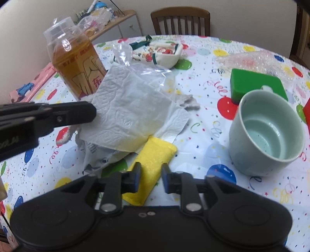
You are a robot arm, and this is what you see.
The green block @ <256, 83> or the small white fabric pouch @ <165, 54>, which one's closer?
The green block
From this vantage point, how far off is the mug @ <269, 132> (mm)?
144mm
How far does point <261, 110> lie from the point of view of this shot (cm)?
13.8cm
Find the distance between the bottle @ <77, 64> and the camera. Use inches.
6.0in
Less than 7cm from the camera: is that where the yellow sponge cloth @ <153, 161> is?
No
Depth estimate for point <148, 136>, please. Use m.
0.189m
